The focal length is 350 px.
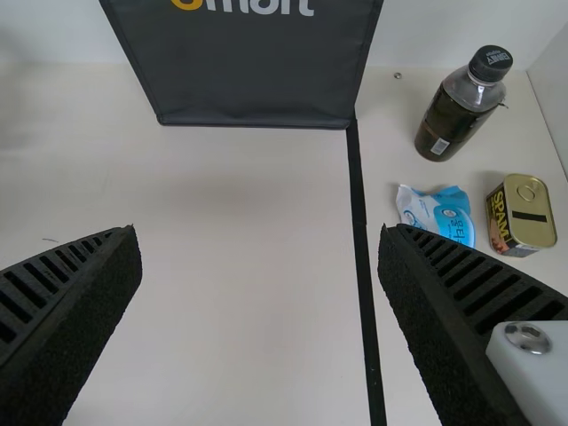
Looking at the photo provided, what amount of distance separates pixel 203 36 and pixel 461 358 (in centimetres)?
42.7

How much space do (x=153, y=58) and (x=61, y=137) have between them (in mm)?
214

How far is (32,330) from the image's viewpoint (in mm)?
68

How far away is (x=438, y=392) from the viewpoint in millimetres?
73

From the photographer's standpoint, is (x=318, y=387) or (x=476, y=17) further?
(x=476, y=17)

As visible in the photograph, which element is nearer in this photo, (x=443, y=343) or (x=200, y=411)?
(x=443, y=343)

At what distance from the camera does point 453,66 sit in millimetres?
589

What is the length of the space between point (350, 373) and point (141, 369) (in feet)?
0.78

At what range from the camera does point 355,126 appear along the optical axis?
0.54 m

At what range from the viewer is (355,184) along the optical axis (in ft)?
1.63

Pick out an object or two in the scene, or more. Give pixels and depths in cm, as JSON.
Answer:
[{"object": "Spam tin", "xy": [521, 216], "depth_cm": 42.8}, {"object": "dark bottle", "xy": [456, 107], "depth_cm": 41.6}, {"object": "blue-white pack", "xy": [440, 214], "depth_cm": 41.1}]

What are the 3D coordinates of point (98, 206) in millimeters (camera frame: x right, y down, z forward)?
(-255, -9, 476)

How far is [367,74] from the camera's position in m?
0.58

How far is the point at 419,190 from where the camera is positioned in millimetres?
493

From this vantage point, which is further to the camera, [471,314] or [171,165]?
[171,165]

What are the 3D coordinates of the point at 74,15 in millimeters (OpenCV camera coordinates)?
(-311, -291, 509)

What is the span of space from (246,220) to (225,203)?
38 millimetres

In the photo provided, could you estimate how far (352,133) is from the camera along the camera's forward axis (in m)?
0.53
